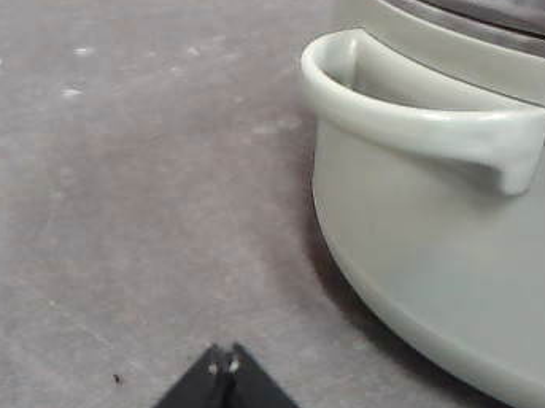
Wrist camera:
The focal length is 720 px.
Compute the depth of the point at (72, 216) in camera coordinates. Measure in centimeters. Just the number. 35.1
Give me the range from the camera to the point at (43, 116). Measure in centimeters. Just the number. 43.9
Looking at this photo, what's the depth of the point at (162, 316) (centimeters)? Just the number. 29.4
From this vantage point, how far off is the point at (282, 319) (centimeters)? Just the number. 29.4
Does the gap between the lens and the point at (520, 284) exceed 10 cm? Yes
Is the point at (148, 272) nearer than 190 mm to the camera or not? No
